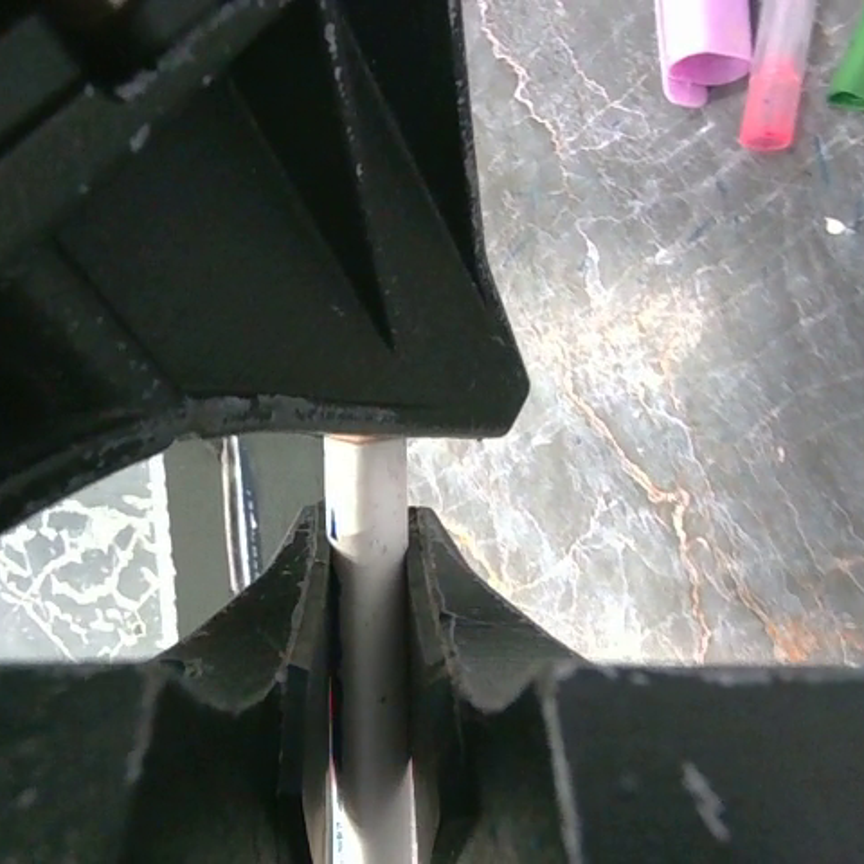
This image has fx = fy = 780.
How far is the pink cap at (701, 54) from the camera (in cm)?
19.5
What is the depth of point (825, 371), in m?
0.195
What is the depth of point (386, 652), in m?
0.116
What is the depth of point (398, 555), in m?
0.117
